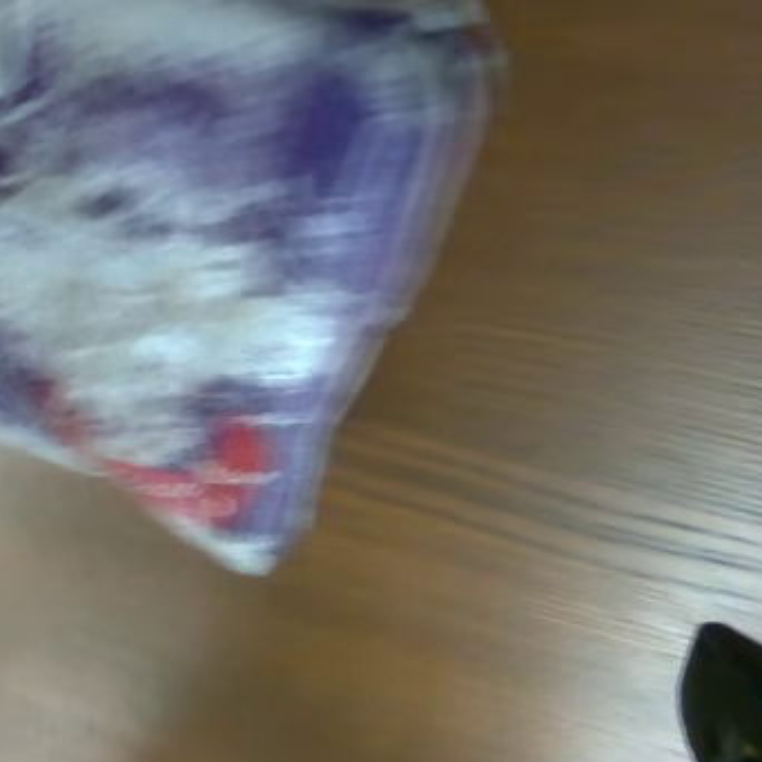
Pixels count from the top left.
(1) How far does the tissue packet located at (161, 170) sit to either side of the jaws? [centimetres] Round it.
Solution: For the tissue packet located at (161, 170): 3 centimetres left.
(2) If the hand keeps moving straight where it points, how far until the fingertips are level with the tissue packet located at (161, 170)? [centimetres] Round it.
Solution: Looks like 6 centimetres.
